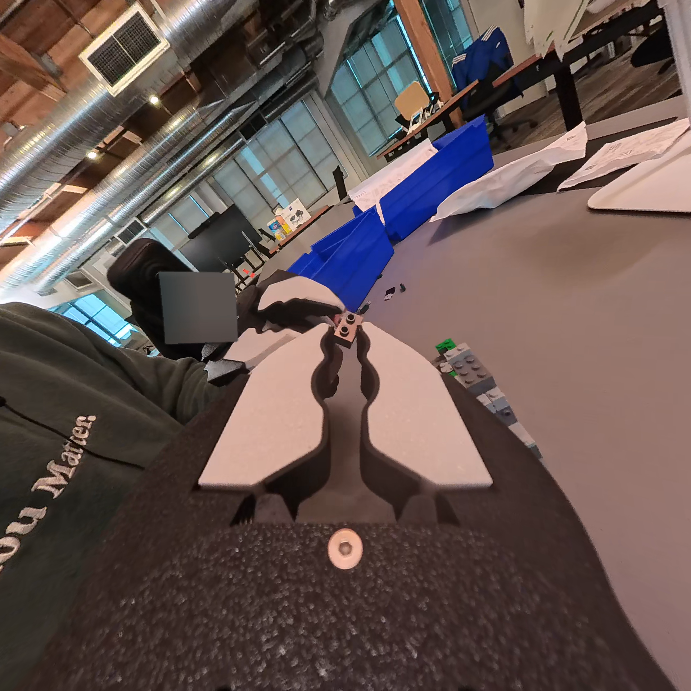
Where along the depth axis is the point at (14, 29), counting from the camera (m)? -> Approximately 2.535 m.
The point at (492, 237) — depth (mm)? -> Approximately 408 mm.
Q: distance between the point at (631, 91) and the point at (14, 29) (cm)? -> Approximately 530.7 cm.
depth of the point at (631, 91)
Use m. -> Approximately 2.407 m.
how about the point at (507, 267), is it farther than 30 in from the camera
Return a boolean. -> False
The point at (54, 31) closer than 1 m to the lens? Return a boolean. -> False
